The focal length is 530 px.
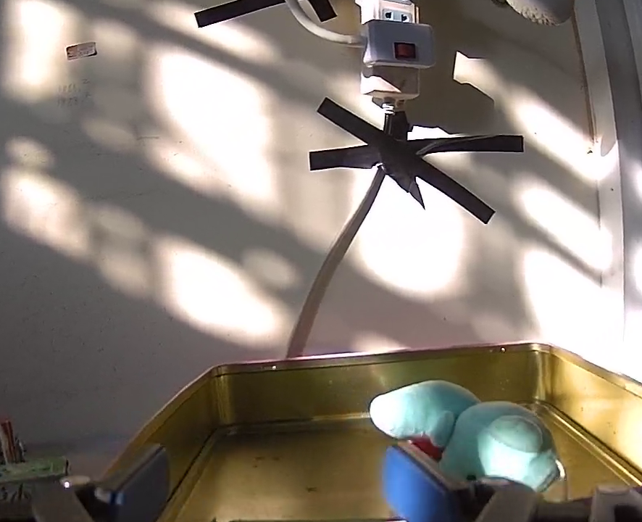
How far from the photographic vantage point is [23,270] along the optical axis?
48.1 centimetres

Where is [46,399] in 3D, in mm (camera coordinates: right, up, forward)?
(-279, -136, 488)

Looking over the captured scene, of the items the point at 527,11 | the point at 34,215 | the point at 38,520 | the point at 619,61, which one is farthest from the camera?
the point at 619,61

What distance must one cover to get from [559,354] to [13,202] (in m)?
0.54

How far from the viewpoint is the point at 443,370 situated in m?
0.47

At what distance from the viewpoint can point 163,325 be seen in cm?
50.8

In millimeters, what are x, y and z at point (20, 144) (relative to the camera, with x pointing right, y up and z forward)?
(-298, 125, 476)

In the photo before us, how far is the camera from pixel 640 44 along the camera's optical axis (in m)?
0.52

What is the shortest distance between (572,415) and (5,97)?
2.019 feet

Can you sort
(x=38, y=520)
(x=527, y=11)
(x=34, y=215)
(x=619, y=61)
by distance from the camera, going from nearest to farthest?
(x=38, y=520) < (x=527, y=11) < (x=34, y=215) < (x=619, y=61)

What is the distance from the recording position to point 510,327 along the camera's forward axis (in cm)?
57.1

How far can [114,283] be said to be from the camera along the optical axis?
49.8 centimetres

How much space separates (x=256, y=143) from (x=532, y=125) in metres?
0.31

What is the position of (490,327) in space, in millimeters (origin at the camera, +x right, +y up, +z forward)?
(186, -69, 567)

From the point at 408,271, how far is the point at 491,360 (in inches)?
5.09

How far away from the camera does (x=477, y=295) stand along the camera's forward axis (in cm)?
56.3

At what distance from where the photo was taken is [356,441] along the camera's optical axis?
1.424 ft

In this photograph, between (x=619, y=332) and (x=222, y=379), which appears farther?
(x=619, y=332)

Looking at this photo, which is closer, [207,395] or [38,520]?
[38,520]

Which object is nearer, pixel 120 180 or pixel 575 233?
pixel 120 180

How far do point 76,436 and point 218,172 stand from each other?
302mm

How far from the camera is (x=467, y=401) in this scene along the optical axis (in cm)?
32.6

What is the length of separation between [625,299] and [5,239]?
674 mm
